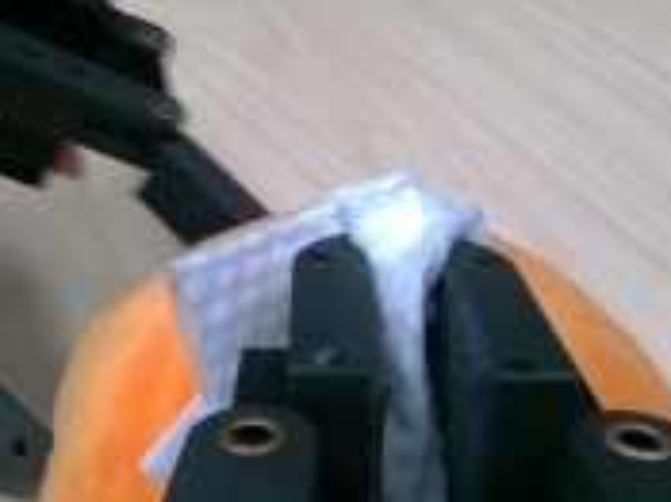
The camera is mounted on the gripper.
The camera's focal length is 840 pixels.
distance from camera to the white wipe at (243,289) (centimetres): 9.7
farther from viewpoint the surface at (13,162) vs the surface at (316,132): surface at (316,132)
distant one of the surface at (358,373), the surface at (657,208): surface at (657,208)
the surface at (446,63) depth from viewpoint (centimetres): 36.0
